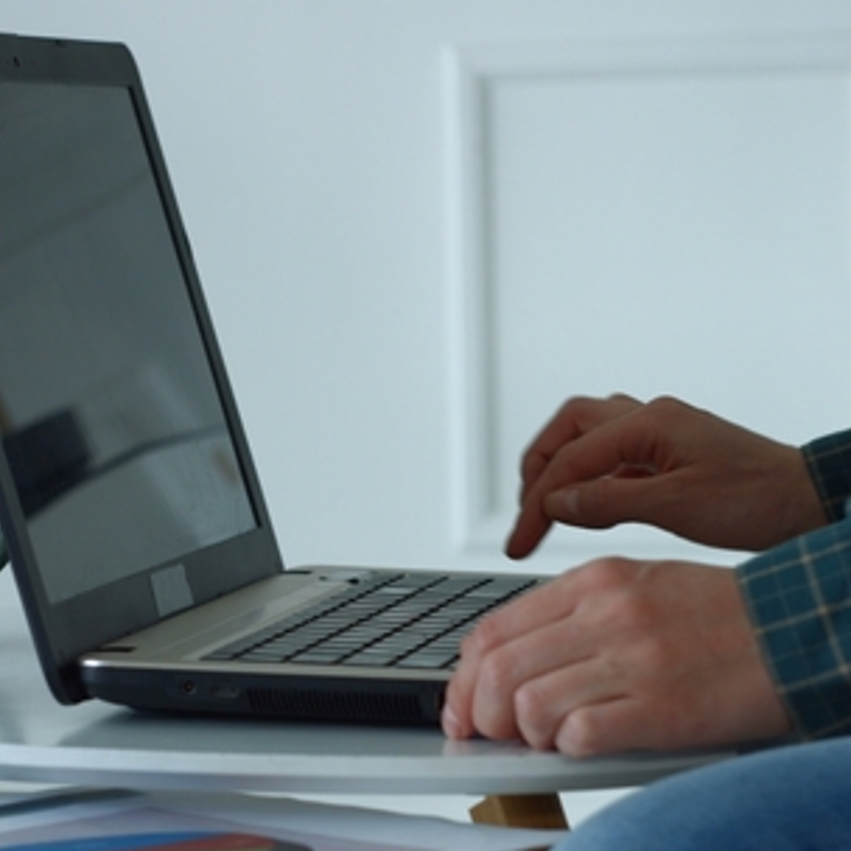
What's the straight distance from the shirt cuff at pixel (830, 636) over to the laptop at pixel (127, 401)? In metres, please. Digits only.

0.38

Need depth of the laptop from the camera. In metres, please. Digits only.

1.36

